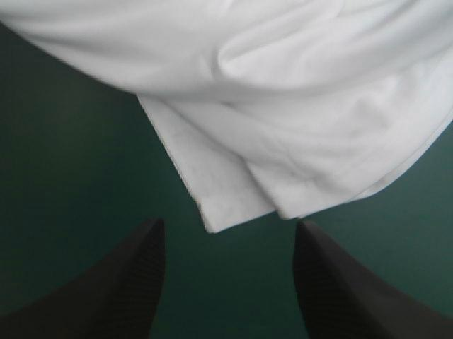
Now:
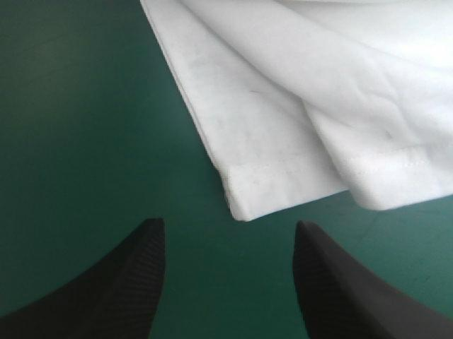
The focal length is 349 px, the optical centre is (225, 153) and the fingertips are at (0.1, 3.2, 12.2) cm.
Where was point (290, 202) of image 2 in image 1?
[243, 218]
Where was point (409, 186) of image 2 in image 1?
[306, 203]
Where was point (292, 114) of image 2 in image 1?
[239, 163]
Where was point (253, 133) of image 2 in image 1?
[216, 175]
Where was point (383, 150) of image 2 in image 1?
[290, 183]
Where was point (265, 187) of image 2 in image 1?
[226, 210]
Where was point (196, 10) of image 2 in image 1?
[173, 106]
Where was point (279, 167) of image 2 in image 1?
[234, 196]
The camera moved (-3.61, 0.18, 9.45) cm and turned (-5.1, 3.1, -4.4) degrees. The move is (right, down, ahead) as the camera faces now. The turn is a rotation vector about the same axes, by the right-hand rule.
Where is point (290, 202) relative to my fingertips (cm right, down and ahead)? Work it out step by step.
Match in image 1: (243, 218)
Lens distortion: small
With the camera's turn undone = (243, 218) rotated by (5.1, -3.1, 4.4) degrees = (220, 187)
Parallax in x = 220 − 290 = -70 px
Pixels from centre = 220 − 225 = -5 px
Depth = (focal length × move right − pixels from centre × move ahead) / parallax = (349 × (-3.61) − (-5) × 9.45) / (-70) = (-1259.89 − (-47.25)) / (-70) = -1212.64 / (-70) = 17.3 cm
Right of the camera = (x − centre x) × depth / focal length = (290 − 225) × 17.3 / 349 = 3.2 cm
Down from the camera = (y − centre y) × depth / focal length = (202 − 153) × 17.3 / 349 = 2.4 cm
From the fingertips = (right, down, depth) − fingertips = (3.2, 2.4, 17.3) − (0.1, 3.2, 12.2) = (3.1, -0.8, 5.1) cm
Would the fingertips close on that exact spot? no
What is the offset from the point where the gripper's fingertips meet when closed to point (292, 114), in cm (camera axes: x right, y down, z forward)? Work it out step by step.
Match in image 1: (239, 163)
Lens distortion: small
With the camera's turn undone = (239, 163) rotated by (5.1, -3.1, 4.4) degrees = (221, 132)
Parallax in x = 221 − 292 = -71 px
Pixels from centre = 221 − 225 = -4 px
Depth = (focal length × move right − pixels from centre × move ahead) / parallax = (349 × (-3.61) − (-4) × 9.45) / (-71) = (-1259.89 − (-37.8)) / (-71) = -1222.09 / (-71) = 17.2 cm
Right of the camera = (x − centre x) × depth / focal length = (292 − 225) × 17.2 / 349 = 3.3 cm
Down from the camera = (y − centre y) × depth / focal length = (114 − 153) × 17.2 / 349 = -1.9 cm
From the fingertips = (right, down, depth) − fingertips = (3.3, -1.9, 17.2) − (0.1, 3.2, 12.2) = (3.2, -5.1, 5.0) cm
Would the fingertips close on that exact spot? no
